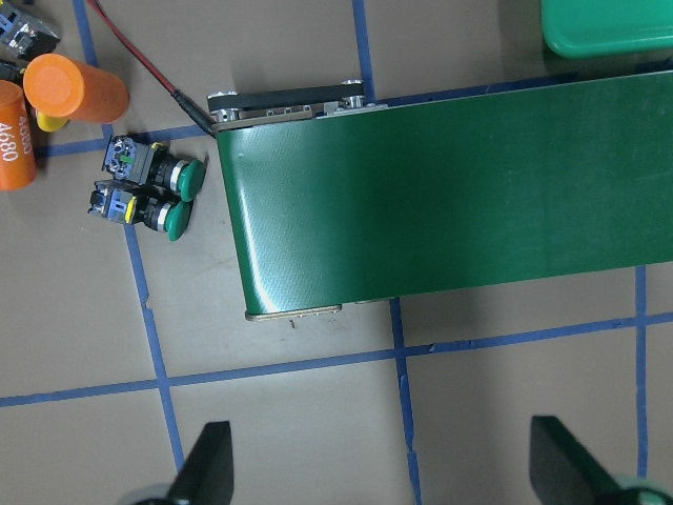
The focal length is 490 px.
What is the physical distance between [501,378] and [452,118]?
0.273 metres

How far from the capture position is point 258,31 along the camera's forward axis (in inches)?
16.77

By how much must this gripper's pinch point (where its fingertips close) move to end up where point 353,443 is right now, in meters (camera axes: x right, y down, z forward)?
(0.002, 0.143, 0.350)

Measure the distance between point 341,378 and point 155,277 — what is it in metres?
0.210

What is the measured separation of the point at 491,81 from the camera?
17.17 inches

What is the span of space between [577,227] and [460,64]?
17.5 centimetres

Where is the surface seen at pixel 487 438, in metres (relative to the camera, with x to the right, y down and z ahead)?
(0.153, 0.196, 0.510)

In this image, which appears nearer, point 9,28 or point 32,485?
point 9,28

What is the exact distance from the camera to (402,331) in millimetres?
484

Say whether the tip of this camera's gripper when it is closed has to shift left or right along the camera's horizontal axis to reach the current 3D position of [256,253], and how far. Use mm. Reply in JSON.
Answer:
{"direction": "left", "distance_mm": 80}

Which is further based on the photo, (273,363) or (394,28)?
(273,363)

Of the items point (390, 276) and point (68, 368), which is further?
point (68, 368)

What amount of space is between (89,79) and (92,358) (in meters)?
0.272

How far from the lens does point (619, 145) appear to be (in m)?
0.382

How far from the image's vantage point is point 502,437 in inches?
20.07

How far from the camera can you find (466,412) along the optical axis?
0.504m

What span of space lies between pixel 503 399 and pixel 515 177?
0.796 feet

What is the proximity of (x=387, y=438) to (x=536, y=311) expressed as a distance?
20.1cm

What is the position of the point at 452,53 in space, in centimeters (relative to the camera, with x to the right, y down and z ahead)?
(9.9, -17.6, 43.1)

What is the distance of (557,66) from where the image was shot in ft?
1.423

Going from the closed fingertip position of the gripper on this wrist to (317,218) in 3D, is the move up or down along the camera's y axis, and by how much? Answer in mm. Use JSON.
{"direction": "up", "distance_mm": 85}

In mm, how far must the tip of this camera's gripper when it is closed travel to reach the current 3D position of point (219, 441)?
54

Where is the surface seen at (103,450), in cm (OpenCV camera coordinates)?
(-25.0, 20.9, 51.0)

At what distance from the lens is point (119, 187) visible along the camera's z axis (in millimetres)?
425

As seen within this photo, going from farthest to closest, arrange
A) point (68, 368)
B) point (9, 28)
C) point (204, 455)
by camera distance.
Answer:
point (68, 368)
point (9, 28)
point (204, 455)

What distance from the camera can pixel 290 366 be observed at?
49.2 cm

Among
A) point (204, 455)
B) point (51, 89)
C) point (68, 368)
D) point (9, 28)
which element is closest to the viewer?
point (204, 455)
